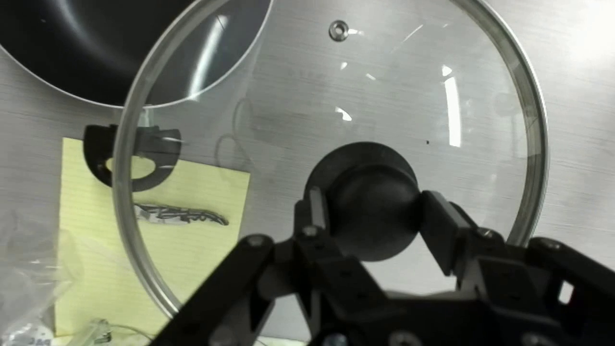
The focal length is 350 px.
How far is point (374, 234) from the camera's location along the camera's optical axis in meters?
0.16

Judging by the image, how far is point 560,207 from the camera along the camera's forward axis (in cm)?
47.1

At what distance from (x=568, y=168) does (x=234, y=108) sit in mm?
429

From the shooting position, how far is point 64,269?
1.427 feet

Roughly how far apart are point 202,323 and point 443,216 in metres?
0.10

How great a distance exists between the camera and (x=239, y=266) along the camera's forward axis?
10.5cm

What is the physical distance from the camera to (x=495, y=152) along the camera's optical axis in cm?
43.6

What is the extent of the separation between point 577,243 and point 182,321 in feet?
1.88

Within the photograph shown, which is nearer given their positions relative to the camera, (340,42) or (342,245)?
(342,245)

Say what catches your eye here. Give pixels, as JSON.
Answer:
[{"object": "metal-rimmed glass lid", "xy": [331, 125]}]

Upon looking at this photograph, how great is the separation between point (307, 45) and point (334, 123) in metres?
0.09

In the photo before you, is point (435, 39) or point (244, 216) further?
point (244, 216)

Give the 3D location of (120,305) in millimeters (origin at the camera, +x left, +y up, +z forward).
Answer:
(246, -172, 461)

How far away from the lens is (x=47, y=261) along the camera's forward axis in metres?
0.43

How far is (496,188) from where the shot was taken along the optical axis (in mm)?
449

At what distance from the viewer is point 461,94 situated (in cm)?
41.5

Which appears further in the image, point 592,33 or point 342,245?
point 592,33

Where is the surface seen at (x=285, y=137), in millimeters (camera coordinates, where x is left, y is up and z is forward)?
(29, 44, 418)
